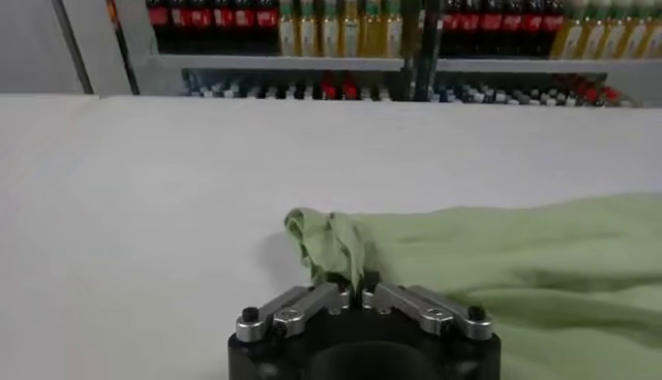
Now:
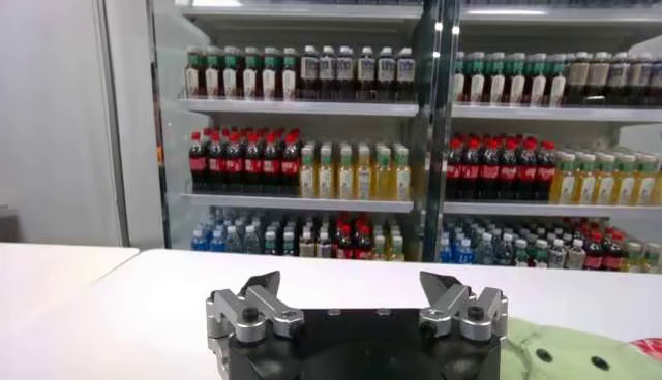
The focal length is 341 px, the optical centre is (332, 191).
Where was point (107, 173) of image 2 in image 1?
[57, 40]
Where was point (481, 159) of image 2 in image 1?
[483, 6]
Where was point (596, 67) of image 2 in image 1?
out of view
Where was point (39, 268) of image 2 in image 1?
out of view
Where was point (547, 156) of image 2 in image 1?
[557, 1]
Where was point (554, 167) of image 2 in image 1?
[563, 15]
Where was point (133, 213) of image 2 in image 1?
[100, 87]
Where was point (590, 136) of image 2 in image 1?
out of view
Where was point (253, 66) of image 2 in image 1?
out of view
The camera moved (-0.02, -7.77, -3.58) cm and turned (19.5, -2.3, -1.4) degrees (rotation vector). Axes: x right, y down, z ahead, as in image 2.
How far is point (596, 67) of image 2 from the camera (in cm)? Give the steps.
Same point in image 1: out of view, so can't triangulate
Depth ≈ 121.4 cm
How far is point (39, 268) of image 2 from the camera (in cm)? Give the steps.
Same point in image 1: out of view, so can't triangulate
Depth ≈ 54.9 cm
